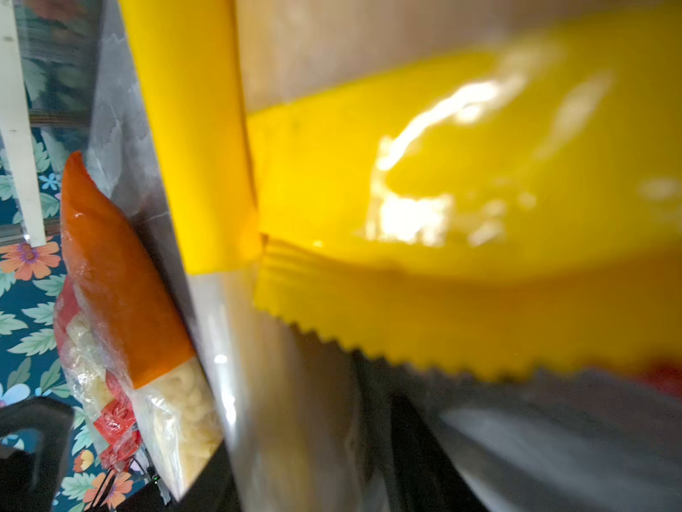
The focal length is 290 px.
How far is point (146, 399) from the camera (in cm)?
21.2
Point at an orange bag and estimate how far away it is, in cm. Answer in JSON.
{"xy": [122, 294], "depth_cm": 20.1}
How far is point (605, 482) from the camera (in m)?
0.063
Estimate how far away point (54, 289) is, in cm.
59.9
